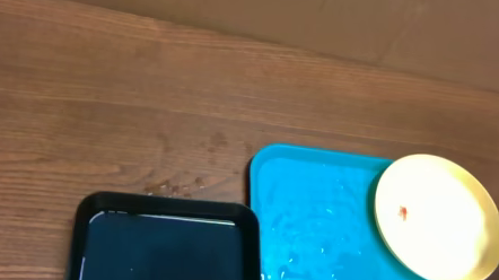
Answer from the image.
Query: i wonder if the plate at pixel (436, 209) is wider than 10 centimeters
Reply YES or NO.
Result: YES
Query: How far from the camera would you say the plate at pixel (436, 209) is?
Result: I'd estimate 52 centimeters.
